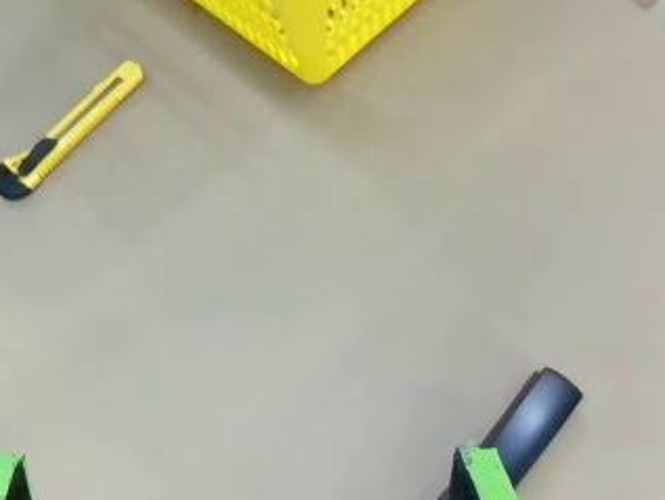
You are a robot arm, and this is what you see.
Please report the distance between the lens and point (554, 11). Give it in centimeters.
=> approximately 55.9cm
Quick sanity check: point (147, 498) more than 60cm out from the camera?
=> nope
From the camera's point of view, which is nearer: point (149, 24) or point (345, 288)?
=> point (345, 288)
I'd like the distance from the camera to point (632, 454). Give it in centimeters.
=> approximately 43.8cm
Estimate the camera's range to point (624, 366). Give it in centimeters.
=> approximately 45.9cm
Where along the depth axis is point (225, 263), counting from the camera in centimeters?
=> approximately 50.6cm
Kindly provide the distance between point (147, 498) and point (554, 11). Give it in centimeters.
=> approximately 45.7cm
